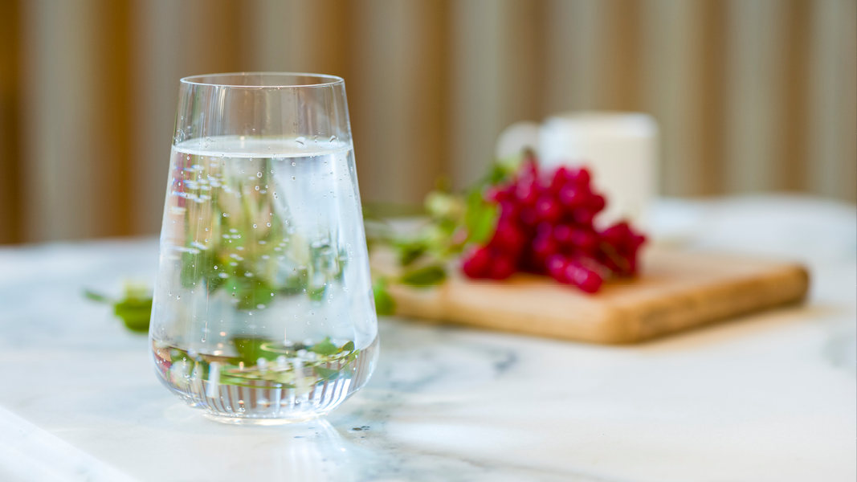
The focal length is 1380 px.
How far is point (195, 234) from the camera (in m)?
0.49
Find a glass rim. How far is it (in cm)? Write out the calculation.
Pixel: (284, 75)
Endpoints: (180, 80), (344, 80)
Size in the image = 344 - 180 = 164 px
Actual size ~ 6.0 cm
Depth = focal length * actual size / size in the image = 1380 * 6.0 / 164 = 50.5 cm
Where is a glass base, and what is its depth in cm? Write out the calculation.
Pixel: (260, 420)
Endpoints: (203, 416), (327, 414)
Size in the image = sqrt((327 - 203)**2 + (416 - 414)**2) = 124 px
Actual size ~ 4.6 cm
Depth = focal length * actual size / size in the image = 1380 * 4.6 / 124 = 51.2 cm
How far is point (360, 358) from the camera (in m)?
0.50
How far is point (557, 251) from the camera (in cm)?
70.4
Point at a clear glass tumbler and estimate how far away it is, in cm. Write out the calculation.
Pixel: (263, 253)
Endpoints: (263, 73), (265, 422)
Size in the image = sqrt((265 - 263)**2 + (422 - 73)**2) = 349 px
Actual size ~ 12.4 cm
Depth = focal length * actual size / size in the image = 1380 * 12.4 / 349 = 49.0 cm
